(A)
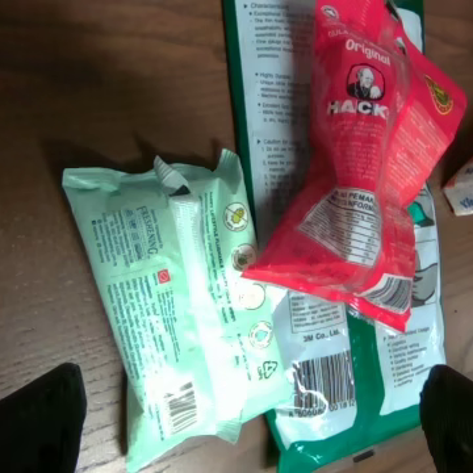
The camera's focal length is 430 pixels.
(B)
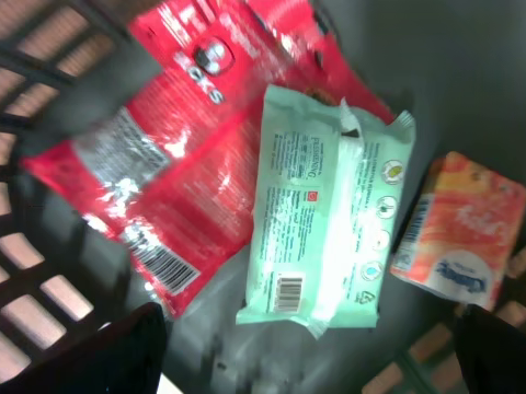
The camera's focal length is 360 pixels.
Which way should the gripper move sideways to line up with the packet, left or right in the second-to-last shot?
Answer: left
